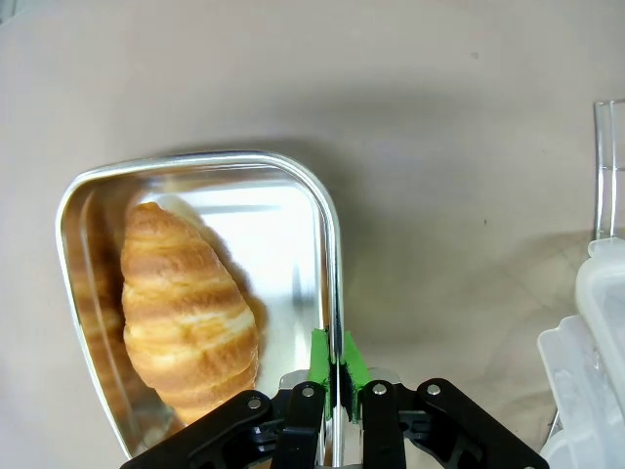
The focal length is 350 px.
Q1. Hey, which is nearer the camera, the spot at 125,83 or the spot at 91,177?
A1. The spot at 91,177

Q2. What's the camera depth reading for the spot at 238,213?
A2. Roughly 16.4 centimeters

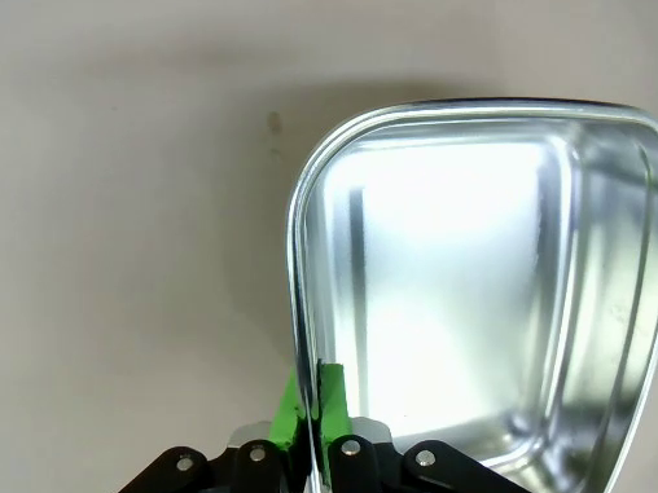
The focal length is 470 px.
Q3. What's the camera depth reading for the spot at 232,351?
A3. Roughly 22.8 centimeters

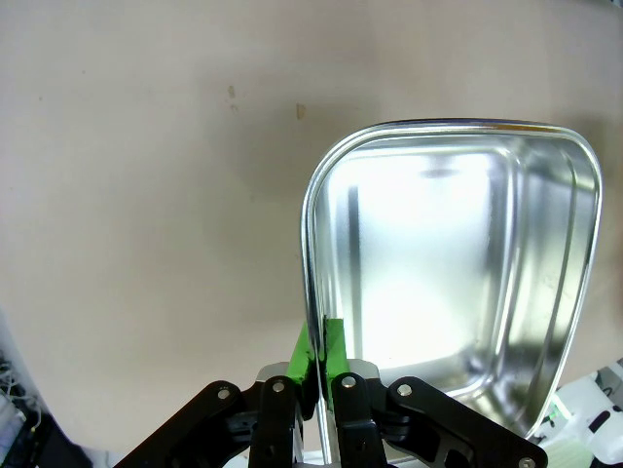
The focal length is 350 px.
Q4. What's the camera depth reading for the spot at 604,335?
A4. Roughly 44.6 centimeters

